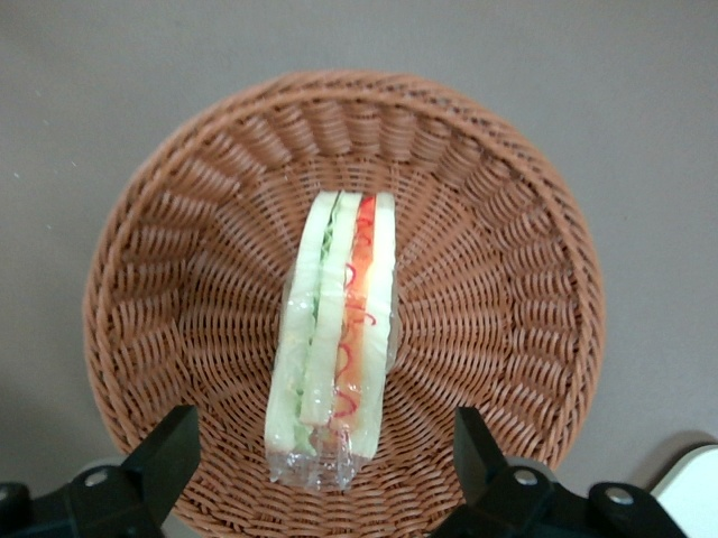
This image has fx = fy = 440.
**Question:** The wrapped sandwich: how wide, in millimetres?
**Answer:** 53

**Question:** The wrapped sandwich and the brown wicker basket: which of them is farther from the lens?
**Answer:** brown wicker basket

